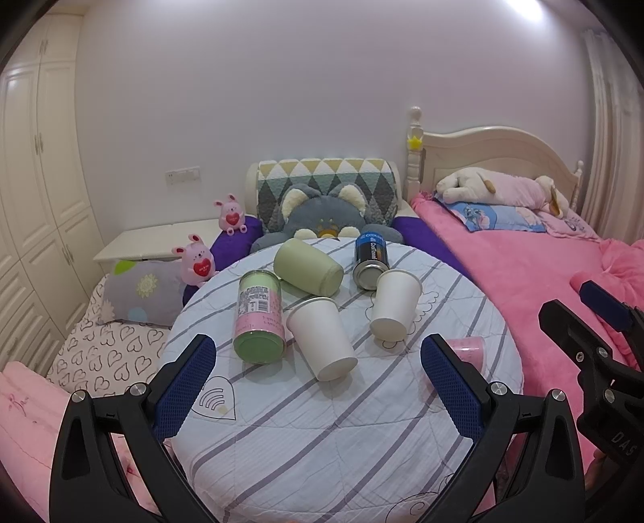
> Which way does the grey cat cushion located at (322, 213) have to go in the picture to reach the green-pink can located at (258, 318)? Up or down?
Down.
> The grey cat cushion located at (322, 213) is staying where it is; to get the green-pink can located at (258, 318) there, must it go farther from the camera or closer to it?
Farther.
> Does the pale green cup measure narrower than 4 centimetres?
Nope.
> If someone dragged the blue-black can located at (370, 262) to the grey cat cushion located at (322, 213), would that drag bring the object closer to the camera or farther from it?
Farther.
> Toward which side of the frame must the green-pink can located at (258, 318) be moved to get to the blue-black can located at (370, 262)? Say left or right.
Right.
